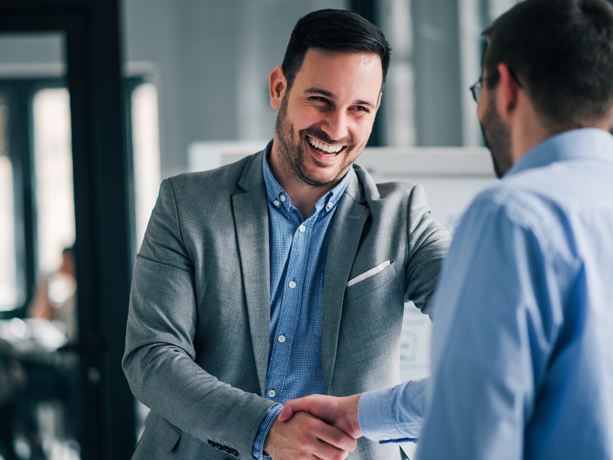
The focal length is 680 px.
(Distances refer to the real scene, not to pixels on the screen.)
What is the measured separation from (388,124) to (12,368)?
2.33 meters

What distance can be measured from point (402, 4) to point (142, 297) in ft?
7.17

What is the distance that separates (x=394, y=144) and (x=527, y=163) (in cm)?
221

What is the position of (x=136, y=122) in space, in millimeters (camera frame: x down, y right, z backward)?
(-685, -1086, -4272)

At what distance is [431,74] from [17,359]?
267 cm

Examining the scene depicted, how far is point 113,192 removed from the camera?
278 centimetres

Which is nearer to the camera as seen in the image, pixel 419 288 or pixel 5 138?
pixel 419 288

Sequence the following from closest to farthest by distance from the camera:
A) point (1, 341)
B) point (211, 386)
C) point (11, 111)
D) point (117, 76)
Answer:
point (211, 386) < point (117, 76) < point (1, 341) < point (11, 111)

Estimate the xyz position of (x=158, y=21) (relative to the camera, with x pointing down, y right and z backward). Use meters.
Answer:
(-1.08, -0.76, -3.46)

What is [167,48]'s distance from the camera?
3.66 meters

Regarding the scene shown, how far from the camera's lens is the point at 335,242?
1.40 meters

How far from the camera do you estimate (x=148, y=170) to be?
450cm

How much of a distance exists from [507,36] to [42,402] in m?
4.16

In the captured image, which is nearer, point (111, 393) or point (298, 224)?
point (298, 224)

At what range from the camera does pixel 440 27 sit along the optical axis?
3072 mm

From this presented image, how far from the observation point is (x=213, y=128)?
12.0ft

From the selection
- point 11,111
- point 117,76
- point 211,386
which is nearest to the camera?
point 211,386

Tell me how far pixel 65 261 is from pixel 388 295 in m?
2.13

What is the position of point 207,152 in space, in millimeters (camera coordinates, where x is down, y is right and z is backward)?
(-380, -487, -3305)

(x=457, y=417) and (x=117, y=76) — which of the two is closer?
(x=457, y=417)

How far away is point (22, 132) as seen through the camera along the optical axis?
4.39 m

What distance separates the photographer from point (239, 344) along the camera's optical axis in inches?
53.5

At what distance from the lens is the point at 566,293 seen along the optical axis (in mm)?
727
